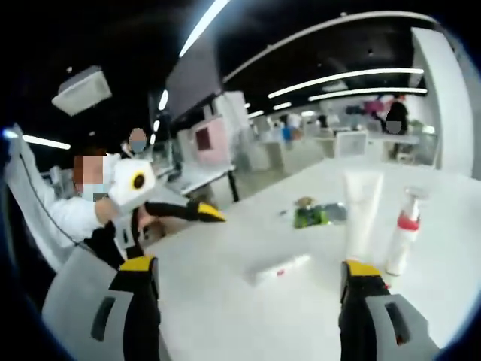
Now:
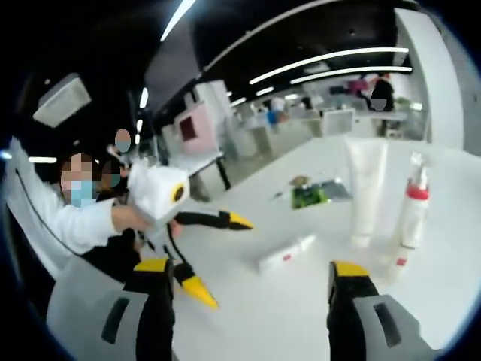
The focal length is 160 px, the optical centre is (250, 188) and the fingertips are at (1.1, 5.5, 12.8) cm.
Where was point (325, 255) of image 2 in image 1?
[319, 273]
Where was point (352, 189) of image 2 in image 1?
[347, 215]
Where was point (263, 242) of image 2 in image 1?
[262, 257]
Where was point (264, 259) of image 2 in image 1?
[259, 273]
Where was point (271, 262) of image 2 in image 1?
[266, 275]
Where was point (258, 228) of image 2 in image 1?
[259, 243]
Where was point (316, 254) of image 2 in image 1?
[310, 272]
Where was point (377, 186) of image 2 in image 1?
[371, 215]
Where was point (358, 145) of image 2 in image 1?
[355, 175]
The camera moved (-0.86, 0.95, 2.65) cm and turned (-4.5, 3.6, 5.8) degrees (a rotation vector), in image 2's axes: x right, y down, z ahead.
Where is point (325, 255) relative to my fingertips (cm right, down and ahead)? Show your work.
Same point in image 1: (319, 273)
Lens distortion: too large to triangulate
Estimated depth: about 24.0 cm
Right of the camera: about 13.2 cm
Down from the camera: about 11.7 cm
From the fingertips = (right, down, depth) - fingertips = (13.2, 11.7, 24.0) - (1.1, 5.5, 12.8) = (12.1, 6.2, 11.2) cm
If I closed now, would that point be between the fingertips? no
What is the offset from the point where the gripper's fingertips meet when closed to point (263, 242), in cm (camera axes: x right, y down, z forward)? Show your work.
Same point in image 1: (262, 257)
Lens distortion: small
Corrected for the turn = (262, 257) rotated by (4.5, -3.6, -5.8) degrees = (258, 241)
Shift in x = 258 - 263 = -5 px, too small to triangulate
Estimated depth: about 32.3 cm
Right of the camera: about 2.8 cm
Down from the camera: about 11.4 cm
From the fingertips = (right, down, depth) - fingertips = (2.8, 11.4, 32.3) - (1.1, 5.5, 12.8) = (1.7, 5.9, 19.5) cm
If I closed now, would that point be between the fingertips? no
